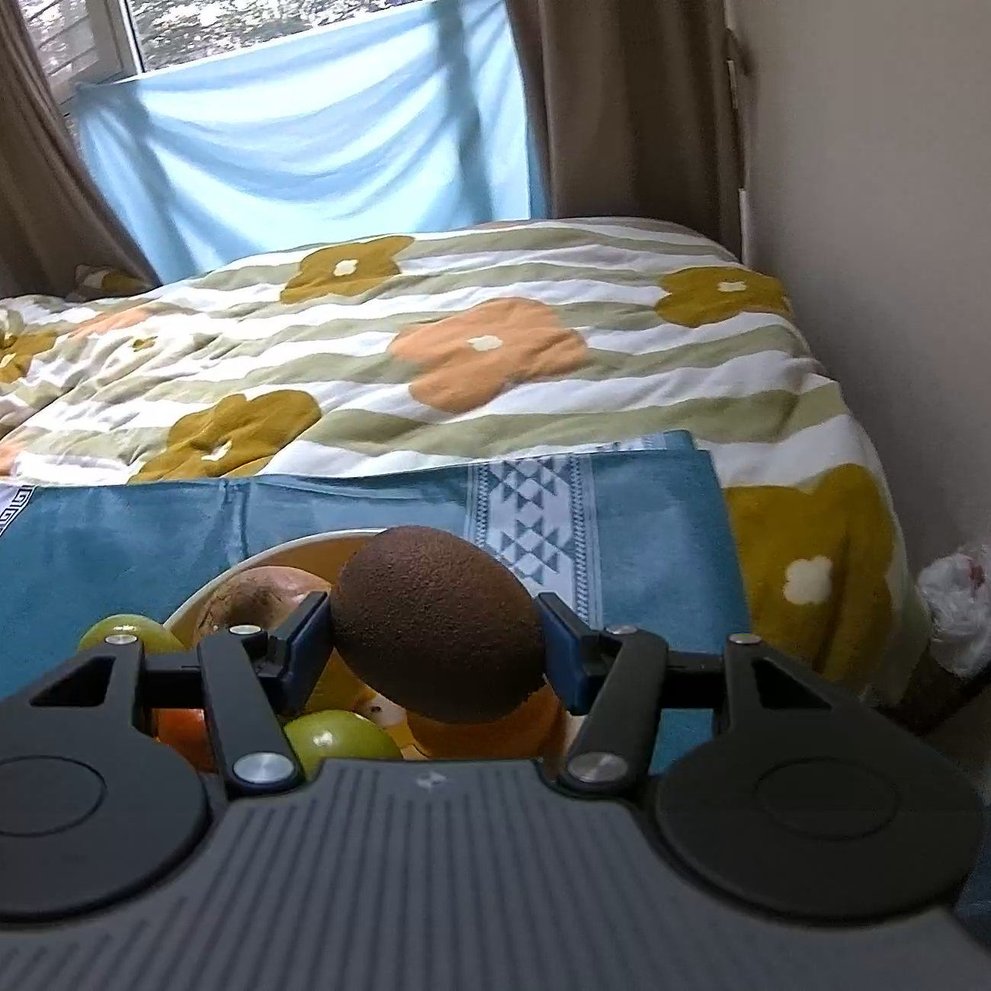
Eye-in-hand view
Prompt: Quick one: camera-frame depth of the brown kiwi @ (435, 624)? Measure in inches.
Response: Roughly 4.8 inches.

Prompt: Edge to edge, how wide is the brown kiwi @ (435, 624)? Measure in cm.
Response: 5.4 centimeters wide.

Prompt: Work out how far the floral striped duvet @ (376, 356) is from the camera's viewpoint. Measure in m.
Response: Depth: 0.845 meters.

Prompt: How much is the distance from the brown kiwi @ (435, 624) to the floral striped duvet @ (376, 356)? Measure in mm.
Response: roughly 756 millimeters

